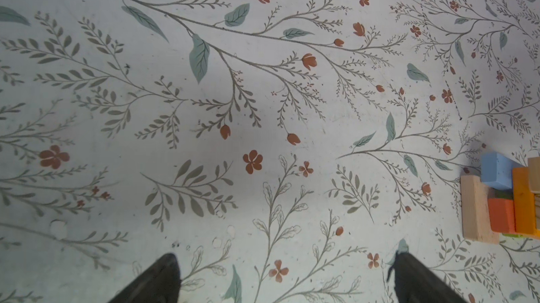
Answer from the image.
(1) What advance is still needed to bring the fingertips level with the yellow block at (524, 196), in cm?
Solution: Approximately 10.1 centimetres
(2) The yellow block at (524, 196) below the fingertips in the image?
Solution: No
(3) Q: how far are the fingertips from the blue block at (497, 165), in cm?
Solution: Approximately 24.3 centimetres
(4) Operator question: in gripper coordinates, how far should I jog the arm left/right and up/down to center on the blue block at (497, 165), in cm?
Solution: 20.6 centimetres right, 3.7 centimetres down
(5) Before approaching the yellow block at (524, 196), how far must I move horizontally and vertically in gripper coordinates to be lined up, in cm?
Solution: 22.0 centimetres right, 5.4 centimetres down
